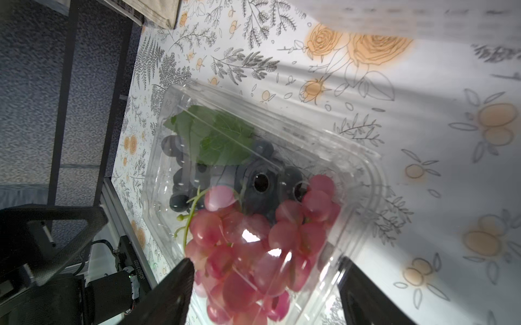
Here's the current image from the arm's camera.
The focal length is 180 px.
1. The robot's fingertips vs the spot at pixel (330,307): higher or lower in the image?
higher
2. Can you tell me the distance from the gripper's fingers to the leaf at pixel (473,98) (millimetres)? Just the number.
139
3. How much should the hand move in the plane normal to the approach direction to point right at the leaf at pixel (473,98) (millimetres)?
111 right, 74 up
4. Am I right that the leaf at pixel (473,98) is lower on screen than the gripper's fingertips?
no
